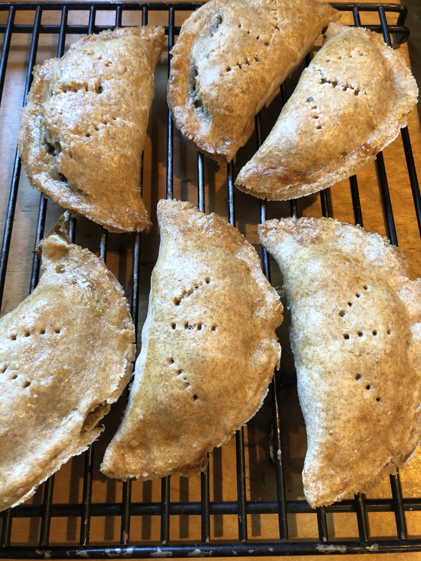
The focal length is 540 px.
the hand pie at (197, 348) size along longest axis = 14 cm
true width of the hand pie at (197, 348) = 7 cm
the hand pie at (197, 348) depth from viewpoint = 28 cm
